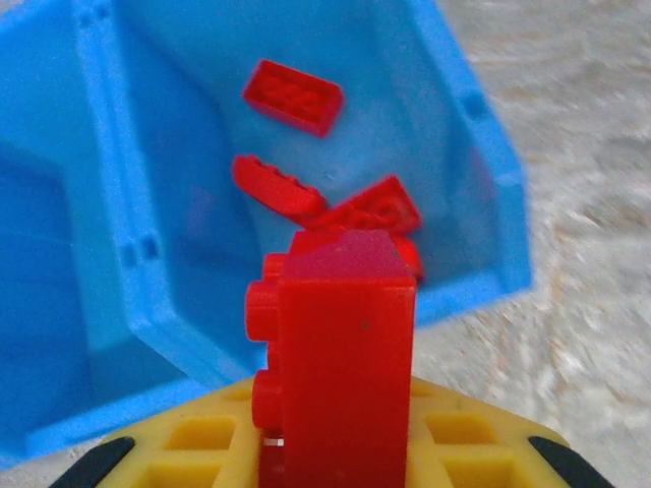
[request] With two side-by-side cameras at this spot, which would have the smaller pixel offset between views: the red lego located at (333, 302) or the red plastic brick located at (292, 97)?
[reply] The red plastic brick.
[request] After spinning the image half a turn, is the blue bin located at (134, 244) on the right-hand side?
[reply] Yes.
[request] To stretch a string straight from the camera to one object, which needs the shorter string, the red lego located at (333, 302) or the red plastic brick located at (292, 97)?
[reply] The red lego.
